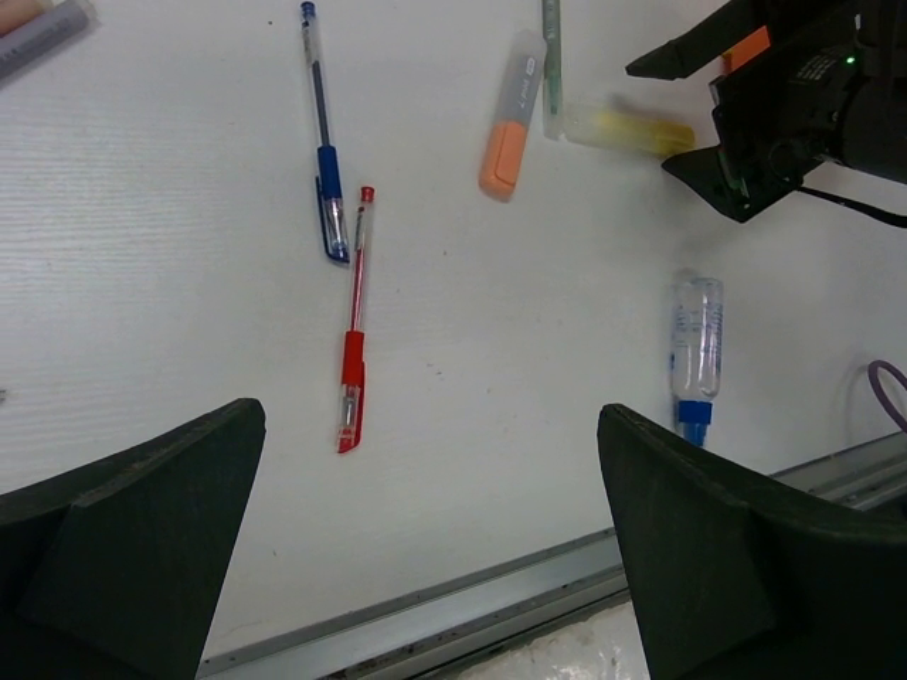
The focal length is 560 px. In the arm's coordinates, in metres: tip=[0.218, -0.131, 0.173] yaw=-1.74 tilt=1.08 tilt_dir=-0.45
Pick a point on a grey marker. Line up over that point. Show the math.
Grey marker: at (58, 24)
Where the gripper would land: (296, 415)
Error right in the picture ~ -0.118 m
Error up in the picture ~ 0.178 m
Picture right, in the arm's axes = (cos(yaw), sin(yaw)) = (cos(-1.74), sin(-1.74)) = (-0.168, -0.986)
Picture up, in the arm's axes = (-sin(yaw), cos(yaw)) = (0.986, -0.168)
Move = error right * picture right + error up * picture up = -0.118 * (-0.168, -0.986) + 0.178 * (0.986, -0.168) = (0.195, 0.086) m
Target = tip + move = (0.218, -0.131) + (0.195, 0.086) = (0.413, -0.045) m
Distance to move = sqrt(0.195**2 + 0.086**2) = 0.213 m
Already lined up (within 0.02 m)? 0.213 >= 0.02, so no
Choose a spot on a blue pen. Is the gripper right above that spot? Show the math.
Blue pen: at (329, 191)
Where the gripper would land: (296, 415)
Error right in the picture ~ 0.011 m
Error up in the picture ~ 0.122 m
Picture right, in the arm's axes = (cos(yaw), sin(yaw)) = (cos(-1.74), sin(-1.74)) = (-0.168, -0.986)
Picture up, in the arm's axes = (-sin(yaw), cos(yaw)) = (0.986, -0.168)
Move = error right * picture right + error up * picture up = 0.011 * (-0.168, -0.986) + 0.122 * (0.986, -0.168) = (0.118, -0.031) m
Target = tip + move = (0.218, -0.131) + (0.118, -0.031) = (0.336, -0.162) m
Distance to move = sqrt(0.118**2 + (-0.031)**2) = 0.122 m
Lined up (within 0.02 m)? 0.122 >= 0.02, so no
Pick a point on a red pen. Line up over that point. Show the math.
Red pen: at (355, 343)
Where the gripper would land: (296, 415)
Error right in the picture ~ 0.029 m
Error up in the picture ~ 0.039 m
Picture right, in the arm's axes = (cos(yaw), sin(yaw)) = (cos(-1.74), sin(-1.74)) = (-0.168, -0.986)
Picture up, in the arm's axes = (-sin(yaw), cos(yaw)) = (0.986, -0.168)
Move = error right * picture right + error up * picture up = 0.029 * (-0.168, -0.986) + 0.039 * (0.986, -0.168) = (0.034, -0.035) m
Target = tip + move = (0.218, -0.131) + (0.034, -0.035) = (0.252, -0.166) m
Distance to move = sqrt(0.034**2 + (-0.035)**2) = 0.049 m
Already lined up (within 0.02 m)? 0.049 >= 0.02, so no
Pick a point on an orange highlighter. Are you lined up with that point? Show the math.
Orange highlighter: at (499, 176)
Where the gripper would land: (296, 415)
Error right in the picture ~ 0.115 m
Error up in the picture ~ 0.148 m
Picture right, in the arm's axes = (cos(yaw), sin(yaw)) = (cos(-1.74), sin(-1.74)) = (-0.168, -0.986)
Picture up, in the arm's axes = (-sin(yaw), cos(yaw)) = (0.986, -0.168)
Move = error right * picture right + error up * picture up = 0.115 * (-0.168, -0.986) + 0.148 * (0.986, -0.168) = (0.127, -0.138) m
Target = tip + move = (0.218, -0.131) + (0.127, -0.138) = (0.345, -0.269) m
Distance to move = sqrt(0.127**2 + (-0.138)**2) = 0.188 m
Lined up (within 0.02 m)? 0.188 >= 0.02, so no
